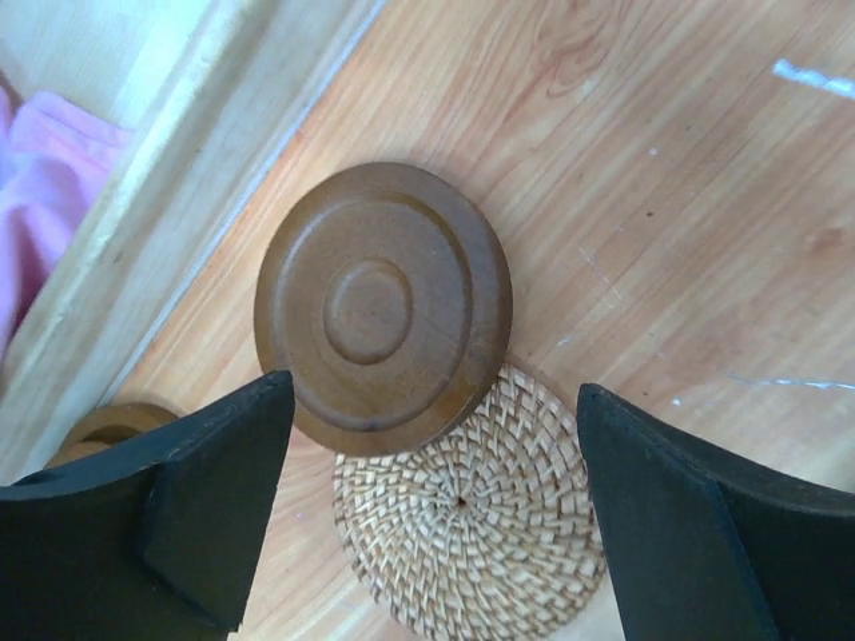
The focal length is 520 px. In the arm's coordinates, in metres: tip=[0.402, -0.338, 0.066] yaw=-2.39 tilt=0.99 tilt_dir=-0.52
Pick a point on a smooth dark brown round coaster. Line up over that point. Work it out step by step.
Smooth dark brown round coaster: at (384, 301)
Spot straight below the gripper: (469, 385)
Offset right in the image ~ -0.036 m
Offset up in the image ~ 0.029 m
Image right, in the arm's axes = (cos(yaw), sin(yaw)) = (cos(-2.39), sin(-2.39)) = (-0.731, -0.683)
Image up, in the arm's axes = (-sin(yaw), cos(yaw)) = (0.683, -0.731)
Move = offset right * image right + offset up * image up = -0.036 * (-0.731, -0.683) + 0.029 * (0.683, -0.731) = (0.046, 0.003) m
Goal = tip + move = (0.402, -0.338) + (0.046, 0.003) = (0.448, -0.335) m
Distance to move = sqrt(0.046**2 + 0.003**2) = 0.046 m
Lined up before moving (within 0.02 m)? 0.046 >= 0.02, so no
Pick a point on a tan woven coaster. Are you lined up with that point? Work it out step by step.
Tan woven coaster: at (470, 533)
Spot straight below the gripper: (469, 385)
Offset right in the image ~ -0.005 m
Offset up in the image ~ -0.055 m
Image right, in the arm's axes = (cos(yaw), sin(yaw)) = (cos(-2.39), sin(-2.39)) = (-0.731, -0.683)
Image up, in the arm's axes = (-sin(yaw), cos(yaw)) = (0.683, -0.731)
Move = offset right * image right + offset up * image up = -0.005 * (-0.731, -0.683) + (-0.055) * (0.683, -0.731) = (-0.034, 0.044) m
Goal = tip + move = (0.402, -0.338) + (-0.034, 0.044) = (0.368, -0.294) m
Distance to move = sqrt((-0.034)**2 + 0.044**2) = 0.056 m
Lined up (within 0.02 m)? 0.056 >= 0.02, so no
